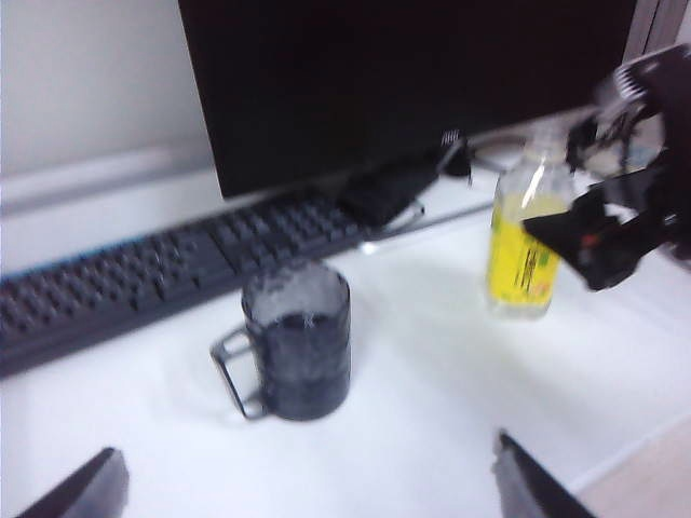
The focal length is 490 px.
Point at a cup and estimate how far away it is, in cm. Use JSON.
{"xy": [298, 339], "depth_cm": 32.1}
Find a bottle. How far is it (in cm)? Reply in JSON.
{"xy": [526, 243], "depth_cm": 39.6}
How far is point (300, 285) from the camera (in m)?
0.389
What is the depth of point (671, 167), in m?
0.284
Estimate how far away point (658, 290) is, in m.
0.481
